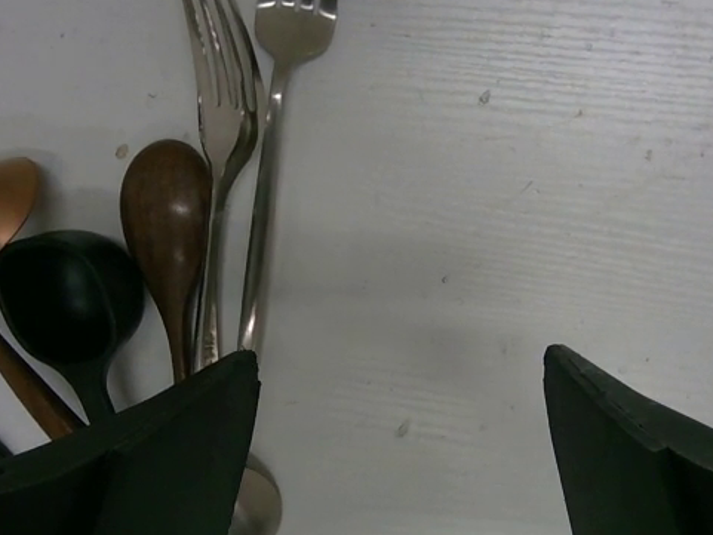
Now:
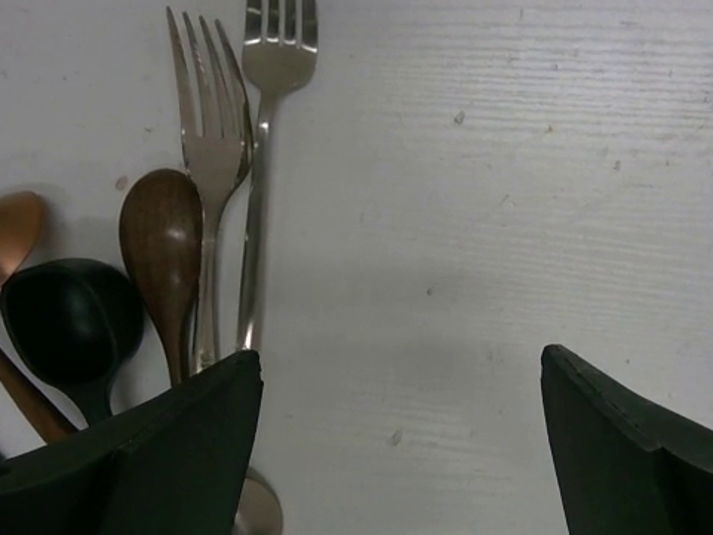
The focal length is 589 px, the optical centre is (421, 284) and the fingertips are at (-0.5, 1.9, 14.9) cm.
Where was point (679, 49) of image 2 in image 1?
out of view
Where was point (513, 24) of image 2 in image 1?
out of view
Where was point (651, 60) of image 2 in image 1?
[692, 43]
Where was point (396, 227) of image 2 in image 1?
[412, 210]
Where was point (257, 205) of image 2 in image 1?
[266, 181]
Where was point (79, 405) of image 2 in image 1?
[73, 384]
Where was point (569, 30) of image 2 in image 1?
[607, 7]
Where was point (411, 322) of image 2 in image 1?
[423, 311]
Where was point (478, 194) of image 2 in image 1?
[499, 179]
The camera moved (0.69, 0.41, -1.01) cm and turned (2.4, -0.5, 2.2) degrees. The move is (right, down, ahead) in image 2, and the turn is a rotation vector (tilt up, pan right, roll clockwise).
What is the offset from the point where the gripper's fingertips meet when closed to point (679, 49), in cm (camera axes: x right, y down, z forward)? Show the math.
Same point in image 1: out of view, so can't triangulate
Estimated depth ~ 19.9 cm
Right of the camera ~ 8.9 cm
Down from the camera ~ -8.0 cm
Offset = (right, down, depth) - fingertips = (8.9, -8.0, 19.9) - (-0.5, 1.9, 14.9) = (9.4, -9.9, 5.0) cm
Between the fingers? no
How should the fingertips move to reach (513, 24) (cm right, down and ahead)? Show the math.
Same point in image 1: out of view, so can't triangulate
Estimated depth ~ 20.1 cm
Right of the camera = (x - centre x) * depth / focal length = (513 - 421) * 20.1 / 589 = 3.1 cm
Down from the camera = (y - centre y) * depth / focal length = (24 - 284) * 20.1 / 589 = -8.9 cm
Offset = (right, down, depth) - fingertips = (3.1, -8.9, 20.1) - (-0.5, 1.9, 14.9) = (3.6, -10.8, 5.2) cm
Between the fingers? no
